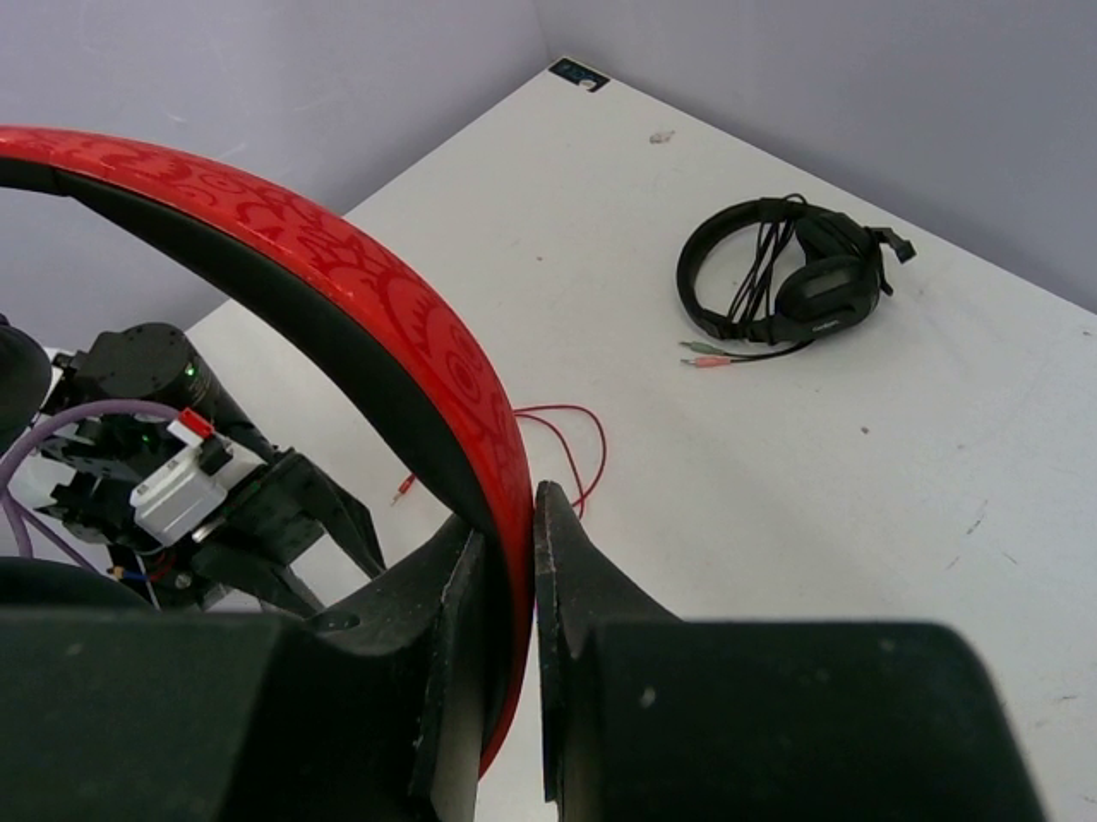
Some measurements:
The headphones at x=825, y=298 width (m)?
around 0.196 m

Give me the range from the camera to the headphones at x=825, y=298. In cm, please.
around 58.6 cm

